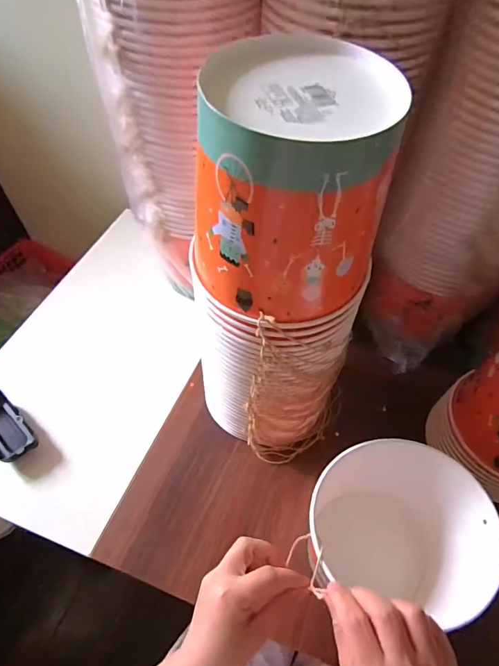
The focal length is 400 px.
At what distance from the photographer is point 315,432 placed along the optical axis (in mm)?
518

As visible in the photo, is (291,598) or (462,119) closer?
(291,598)

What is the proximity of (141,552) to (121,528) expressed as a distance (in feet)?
0.13

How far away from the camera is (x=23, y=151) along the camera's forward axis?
1.11m

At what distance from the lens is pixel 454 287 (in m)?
0.49

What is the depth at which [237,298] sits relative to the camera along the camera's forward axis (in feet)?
1.07

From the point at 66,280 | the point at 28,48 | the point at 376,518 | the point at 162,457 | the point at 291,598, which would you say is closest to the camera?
the point at 291,598

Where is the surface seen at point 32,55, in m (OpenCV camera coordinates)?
(-0.523, -0.644, 1.094)

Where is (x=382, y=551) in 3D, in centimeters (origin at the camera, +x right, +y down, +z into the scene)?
(15.3, 25.4, 41.9)

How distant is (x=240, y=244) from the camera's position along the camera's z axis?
0.961 ft

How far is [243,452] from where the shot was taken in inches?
19.81

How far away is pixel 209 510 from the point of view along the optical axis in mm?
453

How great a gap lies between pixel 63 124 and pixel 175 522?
1161 mm

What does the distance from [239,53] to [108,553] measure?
0.47 metres

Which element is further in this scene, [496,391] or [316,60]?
[496,391]

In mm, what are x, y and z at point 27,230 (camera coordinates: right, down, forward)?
(-603, -257, 1143)

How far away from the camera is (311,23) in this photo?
370mm

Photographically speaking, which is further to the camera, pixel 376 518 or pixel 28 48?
pixel 28 48

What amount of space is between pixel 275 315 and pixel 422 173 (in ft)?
0.78

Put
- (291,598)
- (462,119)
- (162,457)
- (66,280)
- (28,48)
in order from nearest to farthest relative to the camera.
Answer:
(291,598) < (462,119) < (162,457) < (66,280) < (28,48)

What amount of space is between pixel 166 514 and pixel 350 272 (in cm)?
34.4

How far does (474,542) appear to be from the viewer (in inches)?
13.45

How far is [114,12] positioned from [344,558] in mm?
591
